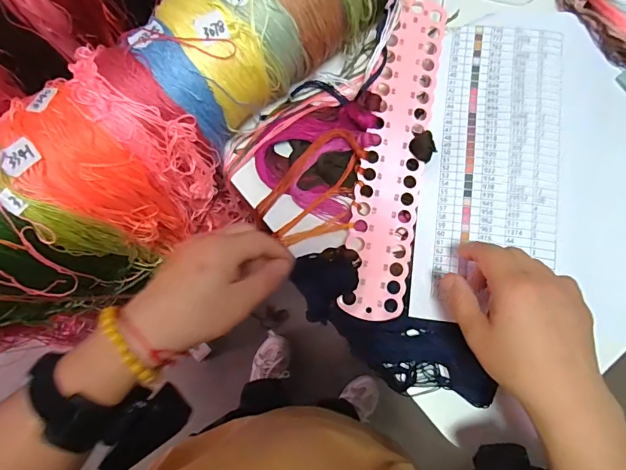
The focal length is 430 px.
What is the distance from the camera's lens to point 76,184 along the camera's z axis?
0.31 metres

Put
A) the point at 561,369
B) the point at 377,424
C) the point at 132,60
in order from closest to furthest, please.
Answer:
1. the point at 561,369
2. the point at 132,60
3. the point at 377,424

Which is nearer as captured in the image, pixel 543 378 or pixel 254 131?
pixel 543 378

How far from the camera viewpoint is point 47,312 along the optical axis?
0.39 meters

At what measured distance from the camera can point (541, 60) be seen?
0.41 m

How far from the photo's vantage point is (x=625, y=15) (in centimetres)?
41.4

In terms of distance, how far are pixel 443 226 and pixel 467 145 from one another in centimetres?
8.0

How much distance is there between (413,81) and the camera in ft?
1.29

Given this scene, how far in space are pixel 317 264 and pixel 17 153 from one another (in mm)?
239

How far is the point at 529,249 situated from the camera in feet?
1.23

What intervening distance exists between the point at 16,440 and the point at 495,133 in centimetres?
43.2

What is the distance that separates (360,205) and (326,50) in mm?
139

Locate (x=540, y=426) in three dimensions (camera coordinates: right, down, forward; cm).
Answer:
(14.0, 11.7, 26.8)

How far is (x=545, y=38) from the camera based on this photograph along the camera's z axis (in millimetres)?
409

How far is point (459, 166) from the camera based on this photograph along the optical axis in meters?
0.39

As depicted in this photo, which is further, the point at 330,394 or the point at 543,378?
the point at 330,394

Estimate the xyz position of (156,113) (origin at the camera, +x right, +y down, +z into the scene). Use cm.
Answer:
(-11.2, -8.7, 30.9)

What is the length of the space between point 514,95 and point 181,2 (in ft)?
0.98

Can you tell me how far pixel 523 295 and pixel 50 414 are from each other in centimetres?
30.5

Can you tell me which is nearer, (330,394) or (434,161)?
(434,161)

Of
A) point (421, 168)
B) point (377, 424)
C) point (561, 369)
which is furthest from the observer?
point (377, 424)

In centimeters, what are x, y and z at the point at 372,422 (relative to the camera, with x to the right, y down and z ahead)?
(16.5, 52.1, 120.9)

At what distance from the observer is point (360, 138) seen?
15.18 inches
